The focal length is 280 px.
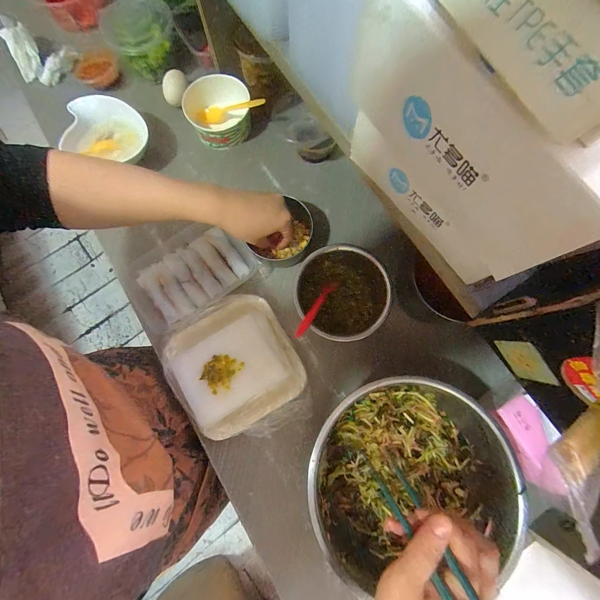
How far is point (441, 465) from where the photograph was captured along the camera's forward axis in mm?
352

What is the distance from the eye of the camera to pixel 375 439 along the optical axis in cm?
34.6

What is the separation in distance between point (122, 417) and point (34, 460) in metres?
0.091

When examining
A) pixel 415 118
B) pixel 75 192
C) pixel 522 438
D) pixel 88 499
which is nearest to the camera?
pixel 415 118

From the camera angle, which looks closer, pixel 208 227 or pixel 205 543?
pixel 208 227

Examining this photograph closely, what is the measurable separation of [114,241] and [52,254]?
126.2 centimetres

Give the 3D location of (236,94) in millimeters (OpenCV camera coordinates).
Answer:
(-100, -323, 442)

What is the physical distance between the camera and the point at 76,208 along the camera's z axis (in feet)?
0.949

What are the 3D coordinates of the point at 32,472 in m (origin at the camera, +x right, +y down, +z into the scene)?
(-0.154, 0.100, 0.162)

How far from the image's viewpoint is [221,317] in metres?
0.391

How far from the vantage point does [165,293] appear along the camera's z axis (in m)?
0.401

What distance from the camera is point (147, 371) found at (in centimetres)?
40.1

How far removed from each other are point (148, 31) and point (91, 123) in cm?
16.7

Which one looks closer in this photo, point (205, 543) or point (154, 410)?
point (154, 410)

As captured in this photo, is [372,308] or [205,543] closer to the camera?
[372,308]

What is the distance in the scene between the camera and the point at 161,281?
1.326ft

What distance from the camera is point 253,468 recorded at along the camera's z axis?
370 millimetres

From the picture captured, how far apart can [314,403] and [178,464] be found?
0.597ft

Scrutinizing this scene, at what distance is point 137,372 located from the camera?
1.278 ft

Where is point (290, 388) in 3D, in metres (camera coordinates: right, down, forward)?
(-0.012, 0.115, 0.367)

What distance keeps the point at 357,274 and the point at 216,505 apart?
0.439 metres

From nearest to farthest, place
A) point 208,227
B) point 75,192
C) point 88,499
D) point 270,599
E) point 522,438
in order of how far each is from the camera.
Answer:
point 88,499
point 75,192
point 522,438
point 208,227
point 270,599

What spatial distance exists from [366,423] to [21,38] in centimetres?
80.8
